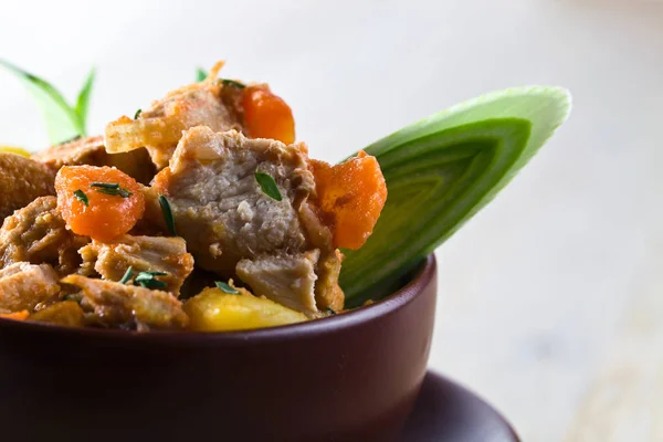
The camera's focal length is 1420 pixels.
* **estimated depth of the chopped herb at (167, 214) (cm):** 30.1
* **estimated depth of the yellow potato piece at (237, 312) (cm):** 28.5
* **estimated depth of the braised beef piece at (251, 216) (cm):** 30.3
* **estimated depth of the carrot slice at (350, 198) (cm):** 31.4
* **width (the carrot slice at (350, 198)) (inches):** 0.8
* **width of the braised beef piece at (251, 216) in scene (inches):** 1.3
